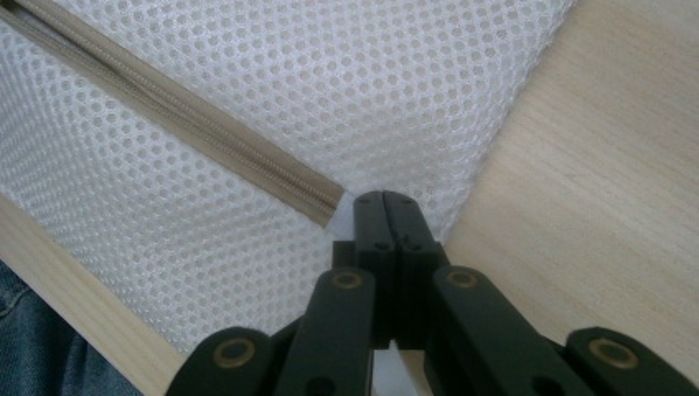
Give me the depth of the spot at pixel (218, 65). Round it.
Around 4 inches
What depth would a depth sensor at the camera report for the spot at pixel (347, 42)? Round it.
Around 4 inches
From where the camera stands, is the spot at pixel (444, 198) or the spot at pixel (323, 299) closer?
The spot at pixel (323, 299)
